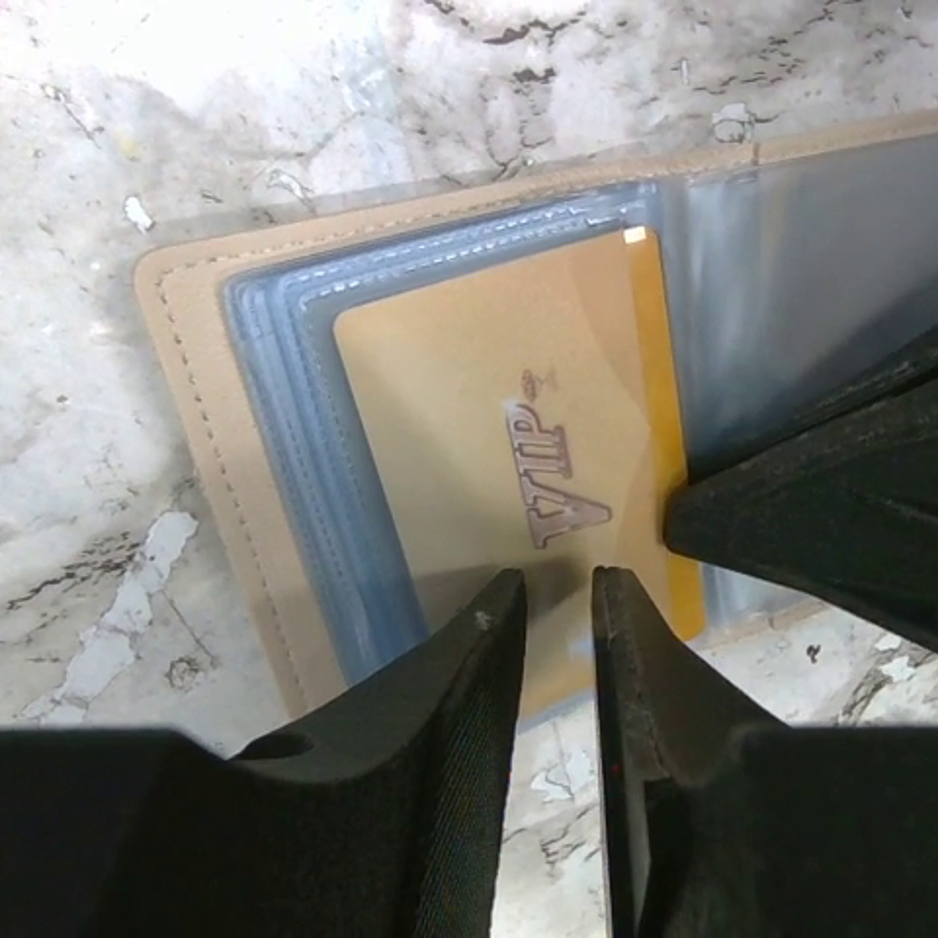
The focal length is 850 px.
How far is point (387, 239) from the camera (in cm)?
13.2
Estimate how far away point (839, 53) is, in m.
0.157
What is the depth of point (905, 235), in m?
0.173
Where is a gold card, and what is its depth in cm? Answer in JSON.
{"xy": [507, 362], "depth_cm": 14.3}
